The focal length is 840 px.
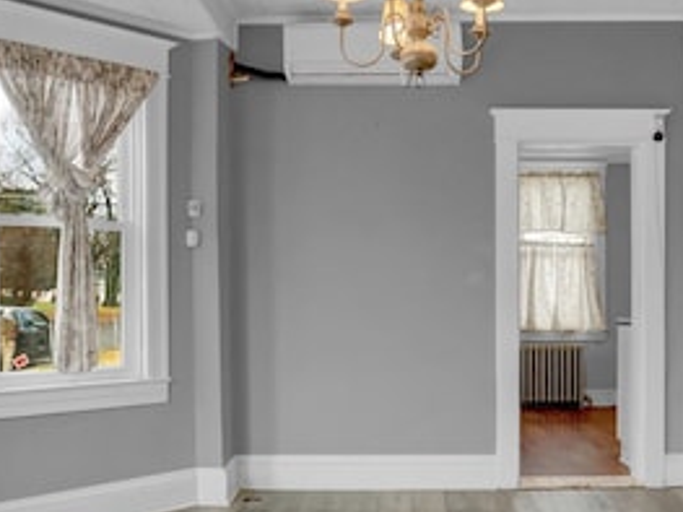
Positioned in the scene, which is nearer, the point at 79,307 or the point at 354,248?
the point at 79,307

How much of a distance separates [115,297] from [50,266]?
16.8 inches

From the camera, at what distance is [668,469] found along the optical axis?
5.12 meters

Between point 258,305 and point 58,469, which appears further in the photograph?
point 258,305

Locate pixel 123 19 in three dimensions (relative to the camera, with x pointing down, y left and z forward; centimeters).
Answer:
(-129, 119, 473)

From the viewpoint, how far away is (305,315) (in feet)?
17.3

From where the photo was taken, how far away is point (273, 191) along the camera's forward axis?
5.30m

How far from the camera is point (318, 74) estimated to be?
518 cm

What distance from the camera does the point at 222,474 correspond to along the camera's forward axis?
4861mm

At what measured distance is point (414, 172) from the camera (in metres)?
5.28

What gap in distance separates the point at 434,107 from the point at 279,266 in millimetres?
1392

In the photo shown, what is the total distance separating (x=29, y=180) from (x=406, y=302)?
2.28 meters

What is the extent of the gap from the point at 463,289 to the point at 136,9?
2485mm

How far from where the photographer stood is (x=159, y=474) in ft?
15.5

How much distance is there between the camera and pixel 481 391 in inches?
205

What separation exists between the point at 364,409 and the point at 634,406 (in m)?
1.78

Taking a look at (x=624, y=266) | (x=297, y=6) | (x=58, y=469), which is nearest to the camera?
(x=58, y=469)

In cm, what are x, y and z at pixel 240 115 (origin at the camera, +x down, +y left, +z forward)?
(-87, 63, 535)

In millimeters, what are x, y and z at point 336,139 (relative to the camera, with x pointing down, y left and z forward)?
(-724, 24, 5297)

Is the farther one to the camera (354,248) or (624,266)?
(624,266)

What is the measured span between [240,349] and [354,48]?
1.98m

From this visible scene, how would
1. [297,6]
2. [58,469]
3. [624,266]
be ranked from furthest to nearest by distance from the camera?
[624,266] → [297,6] → [58,469]

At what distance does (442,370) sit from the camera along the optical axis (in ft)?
17.1
